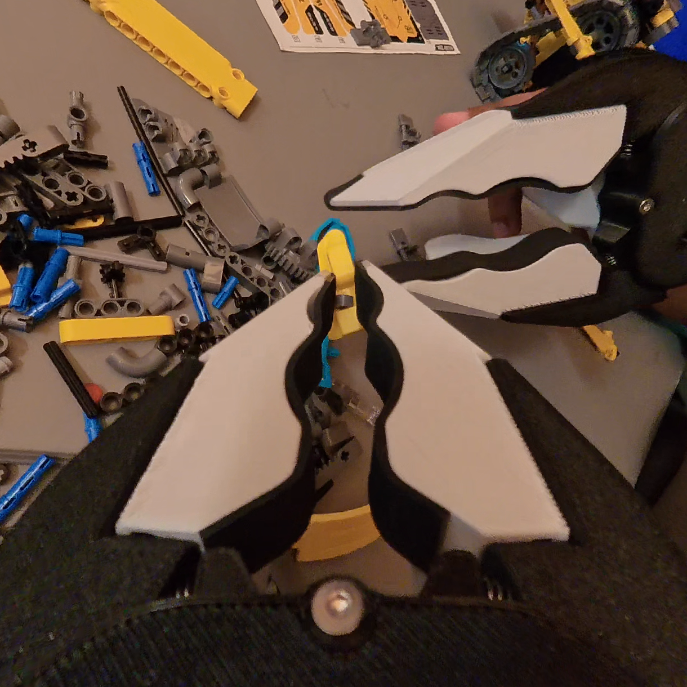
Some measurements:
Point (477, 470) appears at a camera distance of 7.4 cm.
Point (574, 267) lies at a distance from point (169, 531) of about 16.6 cm.
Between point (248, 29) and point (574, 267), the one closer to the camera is point (574, 267).
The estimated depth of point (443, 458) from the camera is 7.6 cm.
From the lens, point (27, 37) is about 18.5 cm away.
